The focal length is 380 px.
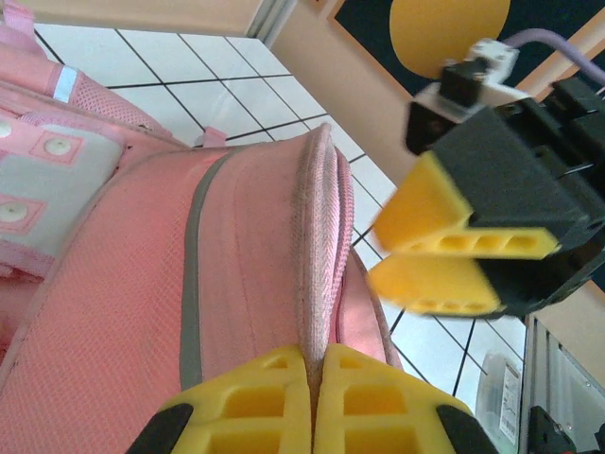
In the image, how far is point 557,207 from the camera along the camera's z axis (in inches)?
4.84

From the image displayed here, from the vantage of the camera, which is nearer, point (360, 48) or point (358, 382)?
point (358, 382)

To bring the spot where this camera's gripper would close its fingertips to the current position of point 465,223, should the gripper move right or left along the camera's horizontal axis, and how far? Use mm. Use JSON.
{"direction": "right", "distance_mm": 55}

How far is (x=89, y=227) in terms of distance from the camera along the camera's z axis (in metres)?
0.232

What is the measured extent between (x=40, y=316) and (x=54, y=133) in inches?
5.89

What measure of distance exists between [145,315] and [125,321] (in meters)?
0.011

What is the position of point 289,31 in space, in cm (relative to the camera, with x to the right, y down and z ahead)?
(-2.1, -38.0, 71.6)

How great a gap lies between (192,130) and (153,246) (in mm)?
251

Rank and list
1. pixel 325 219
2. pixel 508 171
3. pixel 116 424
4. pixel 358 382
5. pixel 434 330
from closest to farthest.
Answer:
1. pixel 358 382
2. pixel 325 219
3. pixel 508 171
4. pixel 116 424
5. pixel 434 330

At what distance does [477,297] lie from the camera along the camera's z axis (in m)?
0.183

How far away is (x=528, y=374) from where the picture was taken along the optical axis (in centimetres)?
54.1

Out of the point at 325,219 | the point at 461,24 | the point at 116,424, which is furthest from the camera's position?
the point at 461,24

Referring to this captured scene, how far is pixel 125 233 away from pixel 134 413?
0.104 m

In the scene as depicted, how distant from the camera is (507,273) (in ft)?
0.620

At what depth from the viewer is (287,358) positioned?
82 mm

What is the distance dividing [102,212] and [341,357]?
0.692 feet

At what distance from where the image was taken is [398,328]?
435 millimetres

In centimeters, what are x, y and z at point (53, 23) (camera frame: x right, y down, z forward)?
(-28.2, -23.5, 42.2)

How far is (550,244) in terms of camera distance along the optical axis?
0.133m

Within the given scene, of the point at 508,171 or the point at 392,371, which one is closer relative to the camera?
the point at 392,371

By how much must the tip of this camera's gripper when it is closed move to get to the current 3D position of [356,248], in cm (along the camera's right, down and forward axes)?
(7.0, -1.0, 38.7)

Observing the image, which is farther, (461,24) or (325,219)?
(461,24)

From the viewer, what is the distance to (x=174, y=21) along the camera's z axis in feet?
1.858

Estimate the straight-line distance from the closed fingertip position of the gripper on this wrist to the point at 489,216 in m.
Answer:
0.079

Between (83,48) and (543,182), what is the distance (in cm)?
46.6

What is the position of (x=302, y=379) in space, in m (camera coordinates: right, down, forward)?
(0.000, 0.029, 0.072)

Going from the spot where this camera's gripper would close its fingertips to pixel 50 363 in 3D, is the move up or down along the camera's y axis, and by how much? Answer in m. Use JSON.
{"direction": "down", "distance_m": 0.033}
